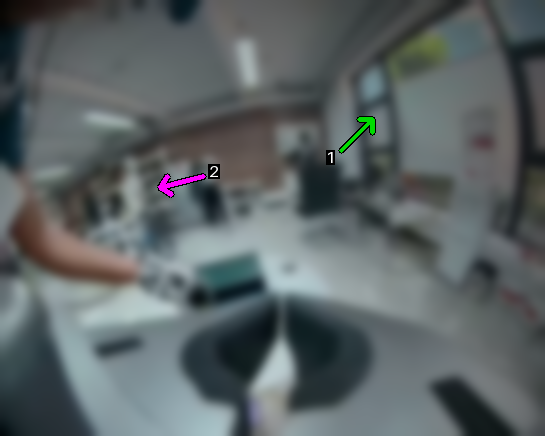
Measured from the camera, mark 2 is 3.76 meters away.
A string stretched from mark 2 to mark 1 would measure 5.50 meters.
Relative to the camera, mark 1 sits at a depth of 2.58 meters.
